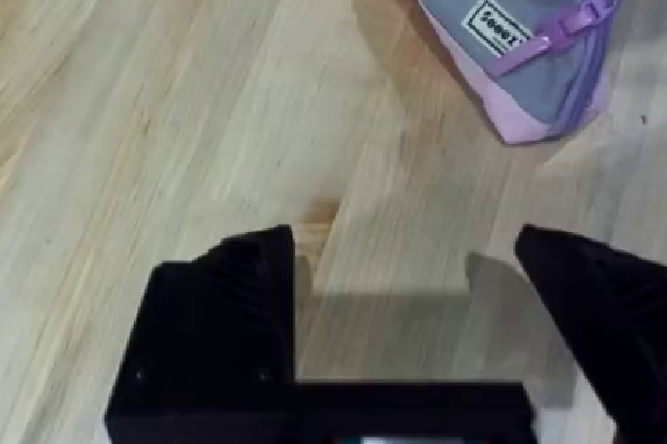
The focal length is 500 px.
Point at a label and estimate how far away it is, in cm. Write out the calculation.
Pixel: (496, 28)
Edge pixels: (473, 9), (516, 46)
Apparent size = √((516 - 473)² + (46 - 9)²) = 57 px
Physical size ≈ 3.2 cm
Distance = focal length · physical size / apparent size = 500 · 3.2 / 57 = 28.1 cm
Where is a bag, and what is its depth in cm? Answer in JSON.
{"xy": [521, 4], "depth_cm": 26.0}
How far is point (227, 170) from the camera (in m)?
0.336
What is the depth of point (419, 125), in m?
0.325
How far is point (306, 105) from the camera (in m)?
0.340
